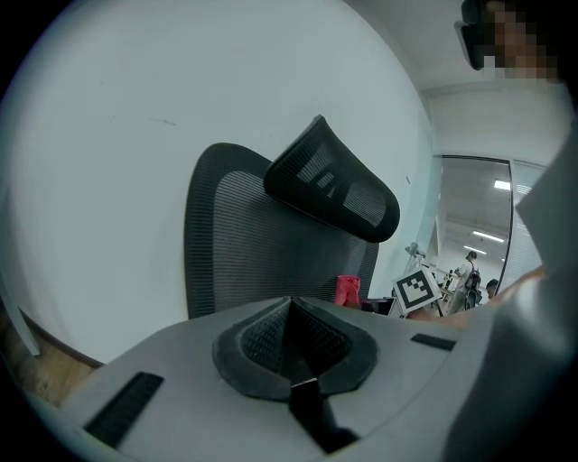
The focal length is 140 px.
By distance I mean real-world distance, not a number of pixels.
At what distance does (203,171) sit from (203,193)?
30 millimetres

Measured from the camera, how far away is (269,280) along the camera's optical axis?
222 millimetres

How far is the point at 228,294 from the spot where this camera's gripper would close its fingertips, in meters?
0.130

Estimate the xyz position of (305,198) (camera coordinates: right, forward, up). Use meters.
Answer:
(0.025, 0.218, 0.053)

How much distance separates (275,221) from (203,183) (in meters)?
0.125

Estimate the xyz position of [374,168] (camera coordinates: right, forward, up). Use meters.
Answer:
(0.346, 0.482, 0.256)

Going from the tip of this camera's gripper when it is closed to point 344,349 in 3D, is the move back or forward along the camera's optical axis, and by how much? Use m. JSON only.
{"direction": "back", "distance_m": 0.057}

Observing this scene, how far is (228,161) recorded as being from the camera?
7.29 inches

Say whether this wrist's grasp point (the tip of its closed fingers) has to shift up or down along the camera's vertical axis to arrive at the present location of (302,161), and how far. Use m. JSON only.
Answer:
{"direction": "up", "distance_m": 0.143}

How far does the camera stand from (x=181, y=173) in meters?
0.214

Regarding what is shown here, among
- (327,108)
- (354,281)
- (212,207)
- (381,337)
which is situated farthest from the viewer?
(327,108)

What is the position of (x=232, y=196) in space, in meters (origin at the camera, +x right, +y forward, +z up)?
(-0.087, 0.193, 0.051)

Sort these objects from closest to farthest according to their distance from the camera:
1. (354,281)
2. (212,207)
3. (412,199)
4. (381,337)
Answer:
(381,337)
(212,207)
(354,281)
(412,199)

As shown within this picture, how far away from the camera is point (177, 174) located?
0.692 feet

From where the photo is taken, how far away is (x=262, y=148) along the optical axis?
0.281 m

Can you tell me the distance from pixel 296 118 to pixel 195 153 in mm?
263

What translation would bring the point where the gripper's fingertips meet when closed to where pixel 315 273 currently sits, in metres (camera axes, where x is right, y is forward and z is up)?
(0.046, 0.171, -0.040)

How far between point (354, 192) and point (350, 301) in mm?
245

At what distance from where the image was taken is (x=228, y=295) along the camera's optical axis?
181 millimetres

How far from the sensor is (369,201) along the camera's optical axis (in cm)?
29.8

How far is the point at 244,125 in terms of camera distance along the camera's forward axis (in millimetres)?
250

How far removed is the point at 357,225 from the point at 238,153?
0.942 feet

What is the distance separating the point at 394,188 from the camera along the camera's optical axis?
0.595 m

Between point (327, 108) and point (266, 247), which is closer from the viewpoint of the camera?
point (266, 247)

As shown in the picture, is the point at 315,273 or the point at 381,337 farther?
the point at 315,273

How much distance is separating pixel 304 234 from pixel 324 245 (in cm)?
6.2

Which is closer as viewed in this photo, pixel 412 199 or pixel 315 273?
pixel 315 273
